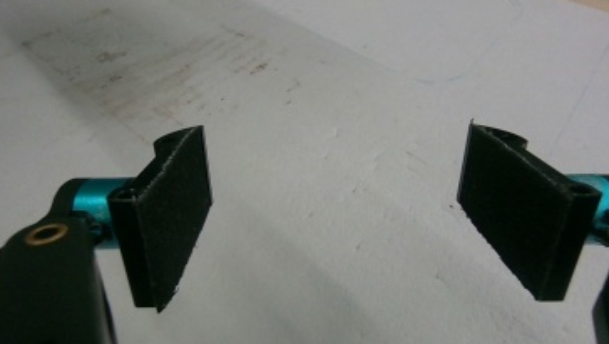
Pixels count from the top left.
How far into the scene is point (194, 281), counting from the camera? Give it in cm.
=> around 16.4 cm
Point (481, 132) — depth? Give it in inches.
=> around 3.9 in
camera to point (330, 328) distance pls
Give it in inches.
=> around 6.0 in
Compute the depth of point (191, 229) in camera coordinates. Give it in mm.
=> around 98 mm
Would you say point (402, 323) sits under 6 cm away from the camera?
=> no
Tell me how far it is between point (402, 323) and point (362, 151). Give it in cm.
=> around 9.8 cm
